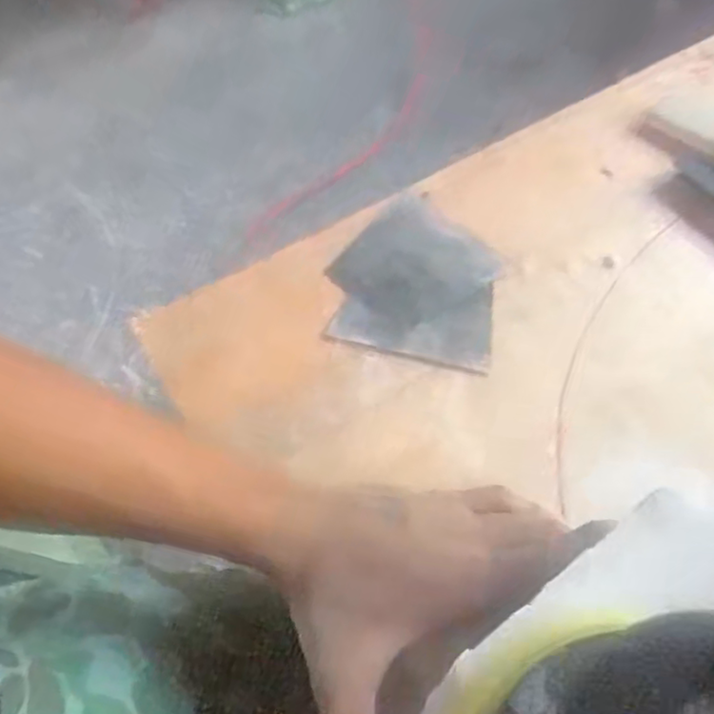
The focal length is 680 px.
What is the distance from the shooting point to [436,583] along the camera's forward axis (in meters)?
0.305

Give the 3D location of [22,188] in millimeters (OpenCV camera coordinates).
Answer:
(-919, -464, 1873)

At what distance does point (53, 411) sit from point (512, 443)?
0.825 ft

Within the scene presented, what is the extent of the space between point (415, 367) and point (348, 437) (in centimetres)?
6.3

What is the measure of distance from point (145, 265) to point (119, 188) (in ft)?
0.787

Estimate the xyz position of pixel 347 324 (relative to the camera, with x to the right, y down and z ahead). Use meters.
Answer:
(-0.007, -0.021, 0.445)

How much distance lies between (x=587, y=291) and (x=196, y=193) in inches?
57.13

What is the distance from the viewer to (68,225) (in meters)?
1.821

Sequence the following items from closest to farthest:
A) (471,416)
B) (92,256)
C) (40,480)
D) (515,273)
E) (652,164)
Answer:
(40,480) < (471,416) < (515,273) < (652,164) < (92,256)

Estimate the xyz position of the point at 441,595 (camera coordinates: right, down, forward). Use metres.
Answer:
(0.037, 0.105, 0.301)

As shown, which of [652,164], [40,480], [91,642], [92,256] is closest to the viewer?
[40,480]

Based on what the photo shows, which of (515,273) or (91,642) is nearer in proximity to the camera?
(91,642)

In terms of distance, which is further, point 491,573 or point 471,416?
point 471,416

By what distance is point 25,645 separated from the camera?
0.324 meters

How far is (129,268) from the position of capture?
1.773 meters

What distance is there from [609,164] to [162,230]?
4.646 feet

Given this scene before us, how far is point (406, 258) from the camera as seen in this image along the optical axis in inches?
18.28

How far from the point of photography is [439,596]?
0.988 ft

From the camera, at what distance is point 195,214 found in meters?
1.731

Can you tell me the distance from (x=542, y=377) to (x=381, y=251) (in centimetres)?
13.7

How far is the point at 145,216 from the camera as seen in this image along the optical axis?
1756mm

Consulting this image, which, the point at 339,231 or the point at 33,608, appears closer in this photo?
the point at 33,608

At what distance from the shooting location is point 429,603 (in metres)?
0.301
